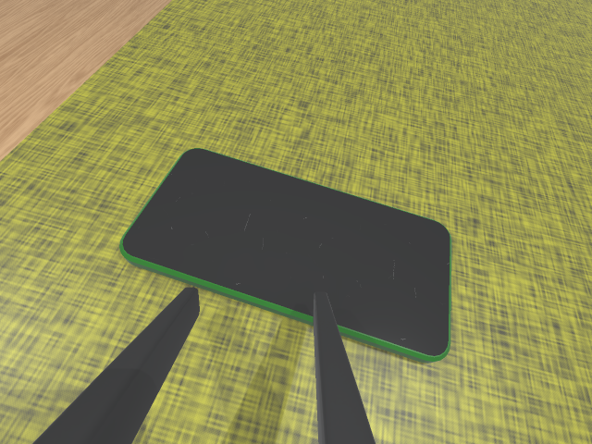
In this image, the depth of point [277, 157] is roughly 0.192 metres.
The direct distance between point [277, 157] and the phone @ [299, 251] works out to 0.070 metres.
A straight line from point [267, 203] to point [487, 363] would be 0.129 metres long.
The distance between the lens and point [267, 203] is 0.163 metres.
